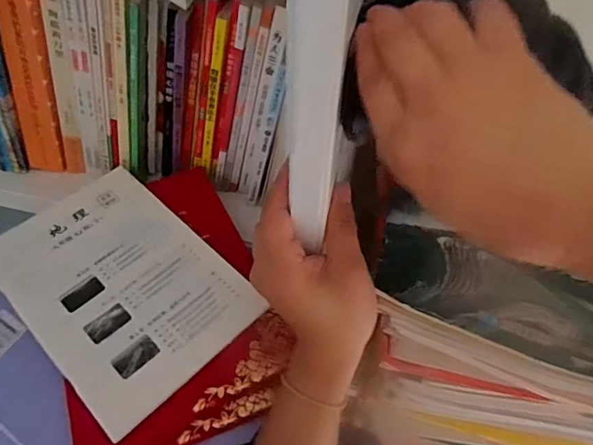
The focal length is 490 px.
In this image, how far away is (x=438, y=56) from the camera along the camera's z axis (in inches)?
7.96

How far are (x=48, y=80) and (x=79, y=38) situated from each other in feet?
0.232

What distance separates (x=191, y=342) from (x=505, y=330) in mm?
225

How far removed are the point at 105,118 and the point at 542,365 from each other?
412mm

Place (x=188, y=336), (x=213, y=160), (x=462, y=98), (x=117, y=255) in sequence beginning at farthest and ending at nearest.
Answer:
(x=213, y=160)
(x=117, y=255)
(x=188, y=336)
(x=462, y=98)

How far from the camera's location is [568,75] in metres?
0.207

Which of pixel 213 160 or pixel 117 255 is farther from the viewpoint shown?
pixel 213 160

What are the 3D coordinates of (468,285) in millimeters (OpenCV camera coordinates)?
(127, 46, 370)

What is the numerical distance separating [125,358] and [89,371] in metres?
0.026

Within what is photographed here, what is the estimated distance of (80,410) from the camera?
13.80 inches

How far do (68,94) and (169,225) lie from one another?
157mm

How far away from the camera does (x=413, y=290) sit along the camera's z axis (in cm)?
35.3

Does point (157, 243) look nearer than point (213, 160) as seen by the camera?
Yes

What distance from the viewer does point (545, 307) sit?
1.206 feet

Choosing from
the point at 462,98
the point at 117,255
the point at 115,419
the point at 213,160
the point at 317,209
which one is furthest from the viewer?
the point at 213,160

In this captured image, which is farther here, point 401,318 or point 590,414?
point 590,414

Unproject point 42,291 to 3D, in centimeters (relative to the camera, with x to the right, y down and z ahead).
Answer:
(-20.1, 5.5, 38.6)

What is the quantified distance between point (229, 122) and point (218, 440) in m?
0.263

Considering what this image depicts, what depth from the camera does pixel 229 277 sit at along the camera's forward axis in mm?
404

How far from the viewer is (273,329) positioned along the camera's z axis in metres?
0.387

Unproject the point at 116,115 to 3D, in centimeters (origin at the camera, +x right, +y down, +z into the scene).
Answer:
(-16.6, -9.8, 44.6)

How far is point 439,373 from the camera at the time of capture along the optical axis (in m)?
0.370

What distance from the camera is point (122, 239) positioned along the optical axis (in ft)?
1.388
